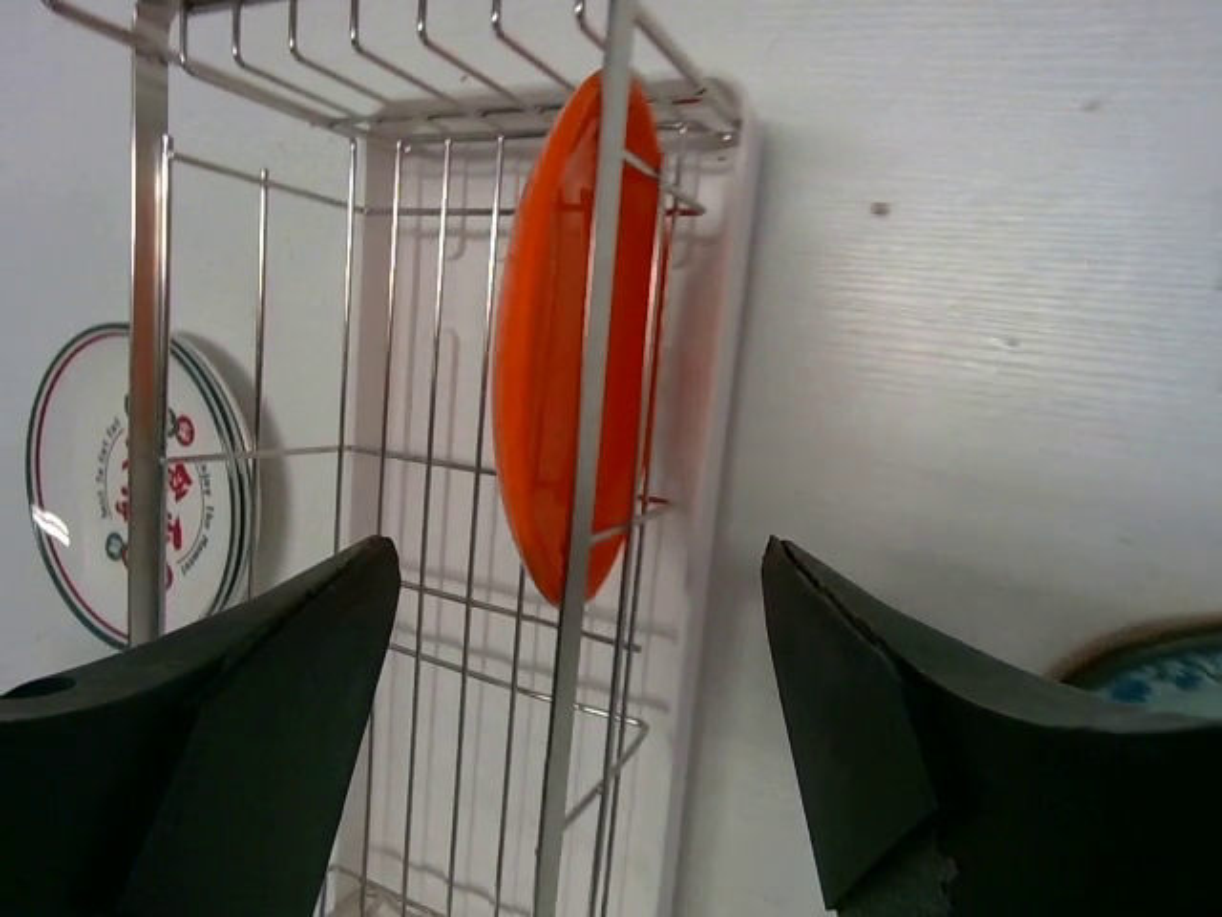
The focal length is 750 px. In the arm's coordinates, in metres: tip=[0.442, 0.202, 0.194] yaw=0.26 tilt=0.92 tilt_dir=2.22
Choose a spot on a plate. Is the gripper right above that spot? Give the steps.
Plate: at (541, 316)
Going straight down, the gripper lands at: (785, 489)
Offset right in the image ≈ -0.019 m
Offset up in the image ≈ 0.050 m
Image right, in the arm's axes = (cos(yaw), sin(yaw)) = (cos(0.26), sin(0.26)) = (0.966, 0.257)
Image up, in the arm's axes = (-sin(yaw), cos(yaw)) = (-0.257, 0.966)
Move = offset right × image right + offset up × image up = -0.019 × (0.966, 0.257) + 0.050 × (-0.257, 0.966) = (-0.031, 0.043) m
New position = tip + move = (0.442, 0.202) + (-0.031, 0.043) = (0.411, 0.245) m
Length of the move = √((-0.031)² + 0.043²) = 0.053 m
Lined up (within 0.02 m)? 0.053 ≥ 0.02, so no
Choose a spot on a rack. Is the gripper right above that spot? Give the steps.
Rack: at (524, 715)
Going straight down, the gripper lands at: (785, 489)
Offset right in the image ≈ -0.125 m
Offset up in the image ≈ -0.116 m
Image right, in the arm's axes = (cos(yaw), sin(yaw)) = (cos(0.26), sin(0.26)) = (0.966, 0.257)
Image up, in the arm's axes = (-sin(yaw), cos(yaw)) = (-0.257, 0.966)
Move = offset right × image right + offset up × image up = -0.125 × (0.966, 0.257) + (-0.116) × (-0.257, 0.966) = (-0.091, -0.144) m
New position = tip + move = (0.442, 0.202) + (-0.091, -0.144) = (0.351, 0.058) m
Length of the move = √((-0.091)² + (-0.144)²) = 0.170 m
Lined up (within 0.02 m)? 0.170 ≥ 0.02, so no
